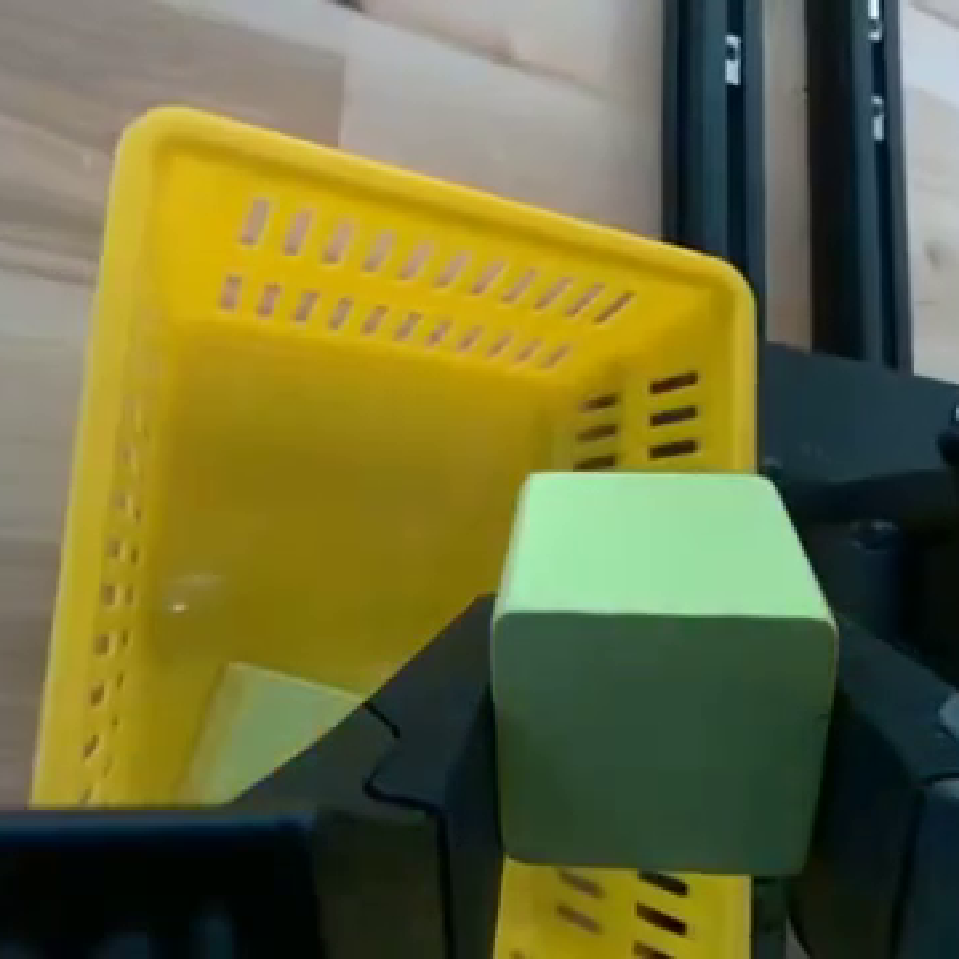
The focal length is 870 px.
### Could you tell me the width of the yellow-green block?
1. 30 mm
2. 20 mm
1

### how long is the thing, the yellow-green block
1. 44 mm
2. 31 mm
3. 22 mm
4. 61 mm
1

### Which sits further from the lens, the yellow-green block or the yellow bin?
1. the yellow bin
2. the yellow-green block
1

